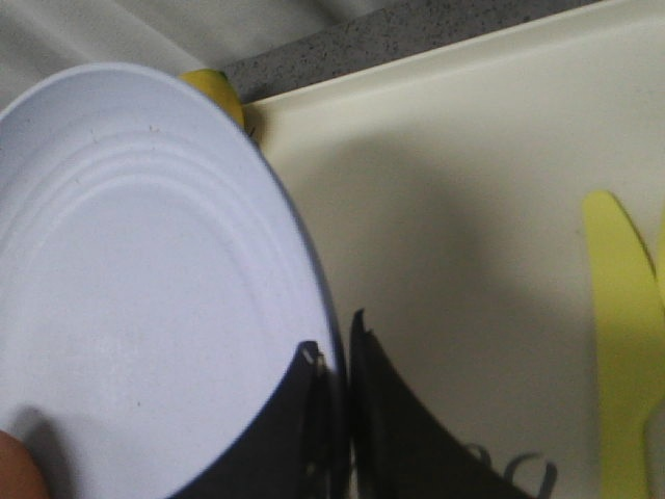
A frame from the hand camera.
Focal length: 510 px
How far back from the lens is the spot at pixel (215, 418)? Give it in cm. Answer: 14.8cm
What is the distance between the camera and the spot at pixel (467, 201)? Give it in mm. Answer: 236mm
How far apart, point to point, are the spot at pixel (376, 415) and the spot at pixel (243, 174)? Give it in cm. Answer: 8.7cm
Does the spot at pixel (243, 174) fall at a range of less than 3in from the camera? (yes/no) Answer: no
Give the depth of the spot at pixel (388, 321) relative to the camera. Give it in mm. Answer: 236mm
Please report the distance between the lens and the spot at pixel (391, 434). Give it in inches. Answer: 3.0in
